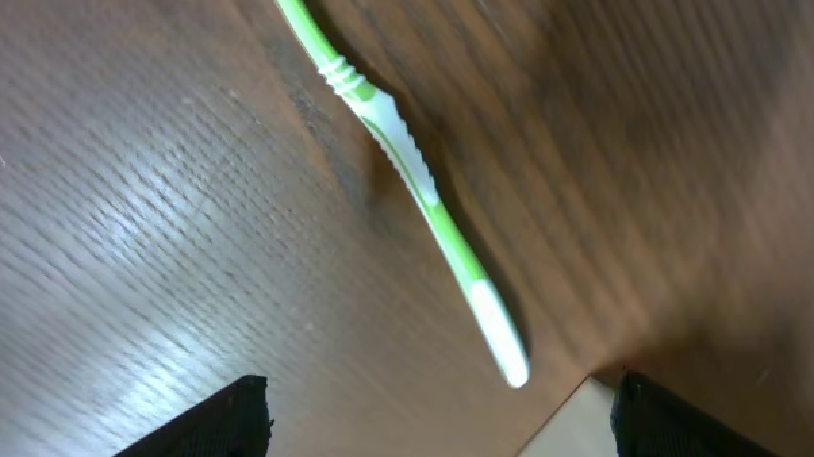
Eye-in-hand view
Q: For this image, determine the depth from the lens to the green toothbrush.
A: Somewhere near 135 mm.
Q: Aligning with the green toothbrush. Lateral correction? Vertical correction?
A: You'd go 18 mm left and 52 mm up.
